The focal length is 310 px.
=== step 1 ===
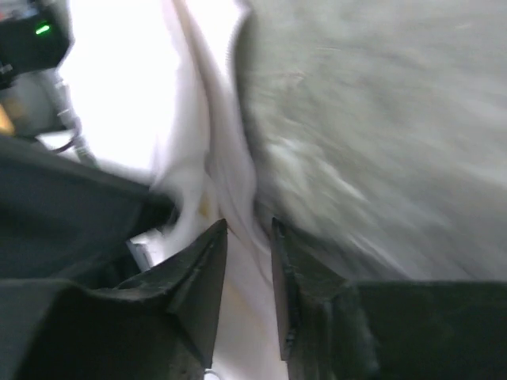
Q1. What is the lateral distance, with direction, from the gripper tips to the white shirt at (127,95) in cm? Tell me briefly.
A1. About 7.1 cm to the left.

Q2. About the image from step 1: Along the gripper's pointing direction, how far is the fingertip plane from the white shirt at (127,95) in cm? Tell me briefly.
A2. About 7.3 cm along the axis.

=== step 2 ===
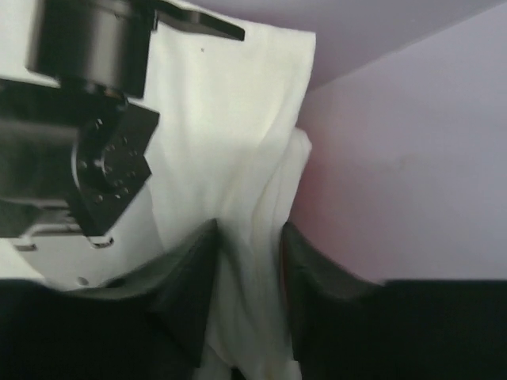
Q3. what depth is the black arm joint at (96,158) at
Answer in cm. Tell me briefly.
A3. Roughly 11.2 cm.

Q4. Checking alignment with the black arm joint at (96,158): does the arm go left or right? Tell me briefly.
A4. Left, no doubt.

